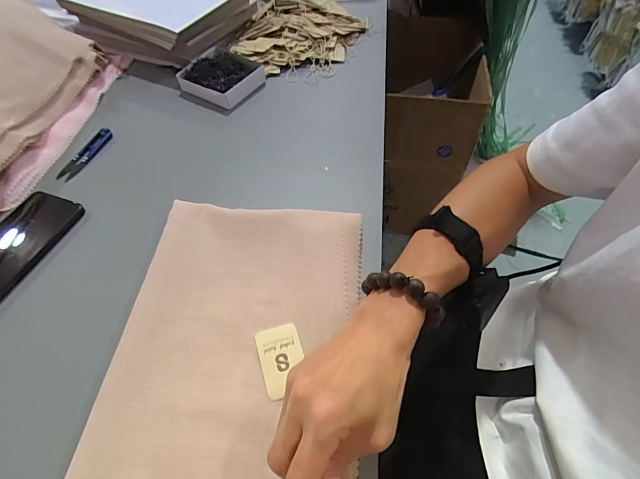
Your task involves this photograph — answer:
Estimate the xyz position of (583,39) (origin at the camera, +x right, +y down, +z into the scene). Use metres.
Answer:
(1.291, -0.979, 1.810)

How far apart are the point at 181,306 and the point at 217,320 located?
38mm

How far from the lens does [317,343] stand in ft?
1.120

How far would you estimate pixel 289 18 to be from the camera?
671 mm

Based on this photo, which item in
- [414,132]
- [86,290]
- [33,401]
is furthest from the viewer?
[414,132]

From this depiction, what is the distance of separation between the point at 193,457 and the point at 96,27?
28.73 inches

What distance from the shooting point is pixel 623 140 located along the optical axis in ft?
0.870

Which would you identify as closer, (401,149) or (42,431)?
(42,431)

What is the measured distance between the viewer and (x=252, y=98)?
23.69 inches

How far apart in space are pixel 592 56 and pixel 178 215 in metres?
2.105

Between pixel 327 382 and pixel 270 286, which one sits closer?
pixel 327 382

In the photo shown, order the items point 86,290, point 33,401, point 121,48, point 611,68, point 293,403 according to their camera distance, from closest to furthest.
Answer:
point 293,403 < point 33,401 < point 86,290 < point 121,48 < point 611,68

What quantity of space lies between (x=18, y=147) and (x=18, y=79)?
0.114 meters

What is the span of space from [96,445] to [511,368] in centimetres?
40.2

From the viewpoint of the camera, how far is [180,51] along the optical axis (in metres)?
0.595

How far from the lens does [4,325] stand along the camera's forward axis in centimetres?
36.9

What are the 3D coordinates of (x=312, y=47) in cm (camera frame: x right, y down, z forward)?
(-1.4, -33.9, 65.3)

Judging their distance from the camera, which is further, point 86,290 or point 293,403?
point 86,290

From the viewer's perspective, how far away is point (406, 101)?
0.888 m

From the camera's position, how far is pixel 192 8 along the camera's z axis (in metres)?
0.829

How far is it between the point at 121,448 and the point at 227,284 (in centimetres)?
16.2

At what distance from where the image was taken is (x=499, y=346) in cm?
42.0

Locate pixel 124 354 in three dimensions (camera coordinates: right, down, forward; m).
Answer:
(-0.171, 0.101, 0.320)
